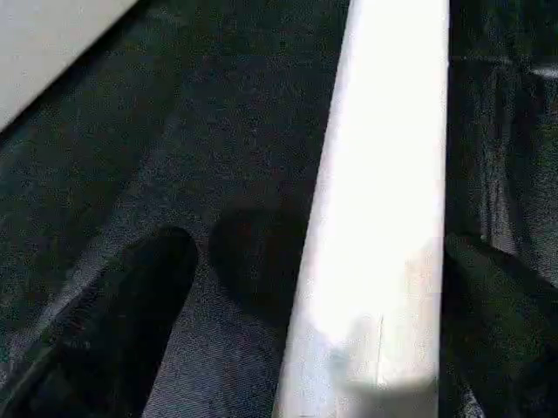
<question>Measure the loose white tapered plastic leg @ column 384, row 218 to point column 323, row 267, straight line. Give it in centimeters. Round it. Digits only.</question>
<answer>2</answer>
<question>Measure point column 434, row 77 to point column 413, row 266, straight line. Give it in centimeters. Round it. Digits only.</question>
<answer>6</answer>
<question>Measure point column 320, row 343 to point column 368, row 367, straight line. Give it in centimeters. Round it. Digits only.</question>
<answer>1</answer>
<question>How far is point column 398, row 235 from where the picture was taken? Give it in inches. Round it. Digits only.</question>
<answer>3</answer>
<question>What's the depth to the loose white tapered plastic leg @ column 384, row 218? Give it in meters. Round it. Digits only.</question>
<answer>0.08</answer>
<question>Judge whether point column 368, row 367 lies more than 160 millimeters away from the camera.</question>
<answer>no</answer>
